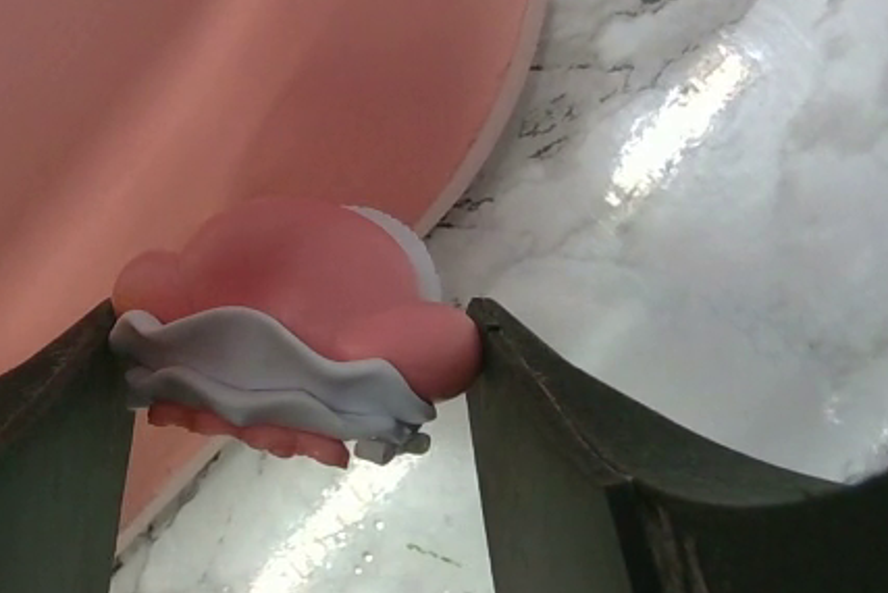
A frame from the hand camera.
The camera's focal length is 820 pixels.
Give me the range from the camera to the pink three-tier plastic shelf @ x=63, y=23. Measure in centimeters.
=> 20.7 cm
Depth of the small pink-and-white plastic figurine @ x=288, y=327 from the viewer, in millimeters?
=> 121 mm
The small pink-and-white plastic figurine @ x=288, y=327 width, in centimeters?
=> 4.0 cm
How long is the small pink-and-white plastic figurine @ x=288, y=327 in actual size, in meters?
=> 0.059 m
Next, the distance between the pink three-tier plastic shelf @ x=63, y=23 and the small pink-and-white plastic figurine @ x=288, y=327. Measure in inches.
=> 4.9 in
